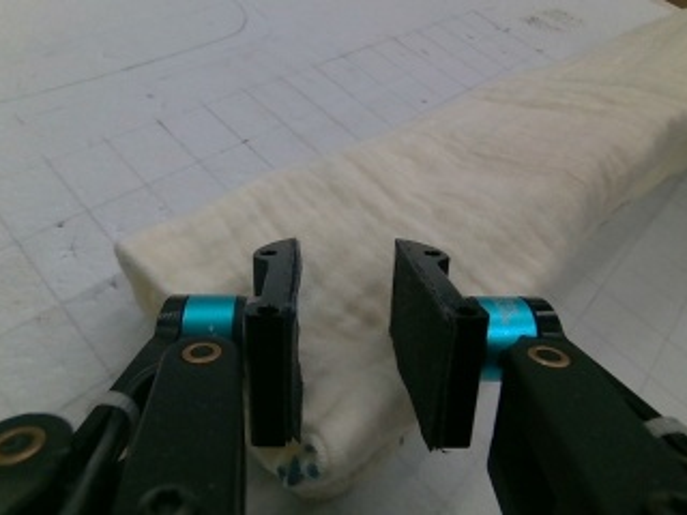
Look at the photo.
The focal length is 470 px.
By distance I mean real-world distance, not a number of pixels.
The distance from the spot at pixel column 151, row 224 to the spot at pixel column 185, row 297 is 6 centimeters.
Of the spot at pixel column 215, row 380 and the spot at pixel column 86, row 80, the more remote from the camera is the spot at pixel column 86, row 80.
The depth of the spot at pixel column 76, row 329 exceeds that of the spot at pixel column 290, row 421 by 3 centimeters.
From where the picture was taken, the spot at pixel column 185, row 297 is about 8 centimeters away.
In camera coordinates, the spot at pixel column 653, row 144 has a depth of 19 centimeters.
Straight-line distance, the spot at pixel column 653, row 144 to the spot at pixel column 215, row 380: 20 centimeters.
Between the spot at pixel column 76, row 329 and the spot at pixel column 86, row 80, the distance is 10 centimeters.
